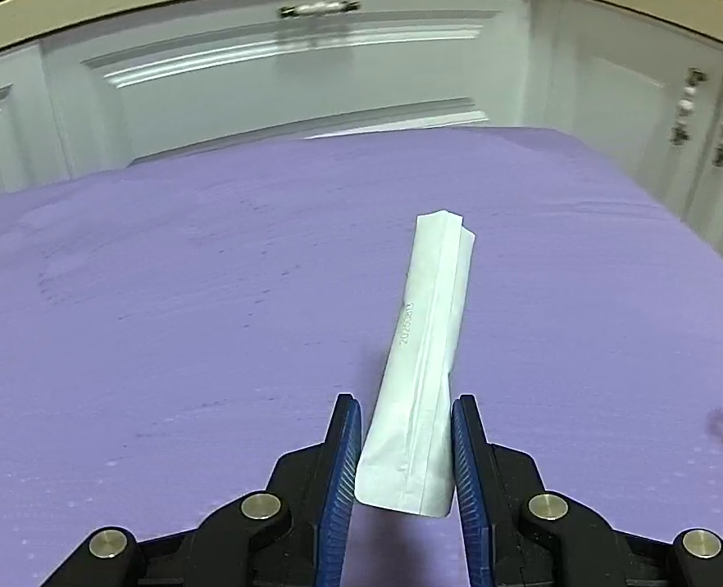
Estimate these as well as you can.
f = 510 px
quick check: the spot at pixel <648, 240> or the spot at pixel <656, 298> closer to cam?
The spot at pixel <656, 298>.
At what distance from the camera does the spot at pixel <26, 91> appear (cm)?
Roughly 53.7 cm.
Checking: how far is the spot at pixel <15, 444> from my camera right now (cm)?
Roughly 19.5 cm.
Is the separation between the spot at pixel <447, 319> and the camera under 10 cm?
No.
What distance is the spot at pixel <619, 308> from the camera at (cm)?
Roughly 25.7 cm.
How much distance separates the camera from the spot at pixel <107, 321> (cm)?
Roughly 26.0 cm.
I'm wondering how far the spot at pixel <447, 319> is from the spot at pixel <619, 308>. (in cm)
Roughly 17.1 cm.
